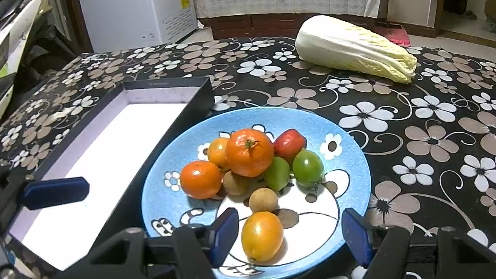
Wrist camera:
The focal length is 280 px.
- Straight-line distance, the yellow-orange fruit @ x=262, y=234 to the blue plate @ x=346, y=147? (in millimeters) Number only.
= 123
- Depth check: which is nearer the camera, the tangerine or the blue plate?
= tangerine
- Does the tangerine surpass 20 millimeters in width?
= Yes
- So how far away from us is the yellow-orange fruit in this picture? (in millimeters) Number only.
= 199
